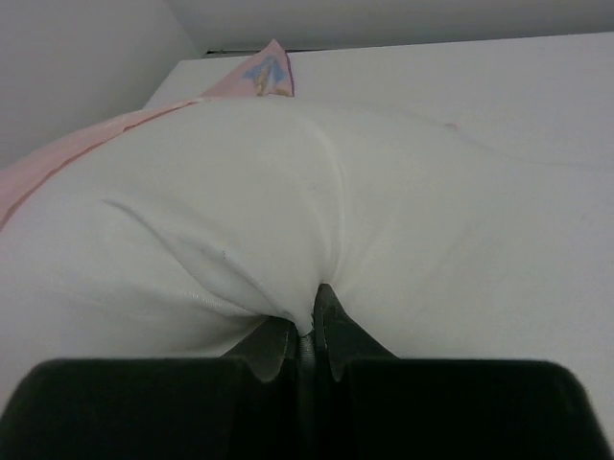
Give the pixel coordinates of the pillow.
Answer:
(289, 192)

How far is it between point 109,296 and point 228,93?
1.565 ft

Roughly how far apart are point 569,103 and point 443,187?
0.152 metres

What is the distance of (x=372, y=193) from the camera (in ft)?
0.964

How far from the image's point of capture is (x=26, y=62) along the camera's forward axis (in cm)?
57.0

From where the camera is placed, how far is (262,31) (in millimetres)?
646

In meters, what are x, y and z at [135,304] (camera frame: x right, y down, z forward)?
(-0.067, 0.027, 0.142)

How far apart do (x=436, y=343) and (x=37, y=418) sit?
0.258m

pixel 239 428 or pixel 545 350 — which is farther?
pixel 545 350

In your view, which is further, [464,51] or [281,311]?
[464,51]

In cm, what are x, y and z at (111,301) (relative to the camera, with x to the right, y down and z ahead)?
(-7.7, 2.7, 14.5)

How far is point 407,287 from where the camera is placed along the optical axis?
10.75 inches

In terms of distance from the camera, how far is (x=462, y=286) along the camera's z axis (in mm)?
270

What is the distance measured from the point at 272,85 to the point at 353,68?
0.379ft

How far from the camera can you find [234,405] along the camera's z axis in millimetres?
34

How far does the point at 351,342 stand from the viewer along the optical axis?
0.280 ft

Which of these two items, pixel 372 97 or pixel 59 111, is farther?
pixel 59 111

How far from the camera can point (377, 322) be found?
264mm
